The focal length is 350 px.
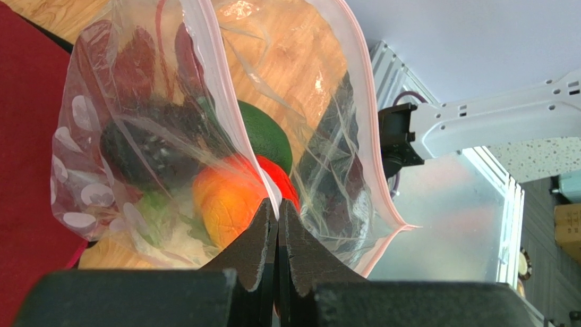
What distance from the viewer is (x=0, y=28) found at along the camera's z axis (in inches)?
12.49

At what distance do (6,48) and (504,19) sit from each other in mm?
738

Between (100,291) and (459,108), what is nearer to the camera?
(100,291)

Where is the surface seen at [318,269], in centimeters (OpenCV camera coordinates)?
(0.6, 2.4, 8.0)

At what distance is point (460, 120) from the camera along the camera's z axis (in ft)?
1.38

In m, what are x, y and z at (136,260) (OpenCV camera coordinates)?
(-0.172, 0.108, 0.375)

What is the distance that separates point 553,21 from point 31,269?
812 mm

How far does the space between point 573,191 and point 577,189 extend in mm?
35

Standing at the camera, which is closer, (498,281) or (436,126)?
(436,126)

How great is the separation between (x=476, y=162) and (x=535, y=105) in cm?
50.2

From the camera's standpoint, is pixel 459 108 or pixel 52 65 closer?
pixel 52 65

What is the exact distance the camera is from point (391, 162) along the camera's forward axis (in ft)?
1.59

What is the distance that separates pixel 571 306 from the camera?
266.9 centimetres

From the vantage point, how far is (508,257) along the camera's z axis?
0.81 metres

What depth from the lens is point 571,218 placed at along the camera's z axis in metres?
2.84

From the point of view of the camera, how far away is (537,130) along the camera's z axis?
378 mm

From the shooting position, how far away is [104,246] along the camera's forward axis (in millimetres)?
360

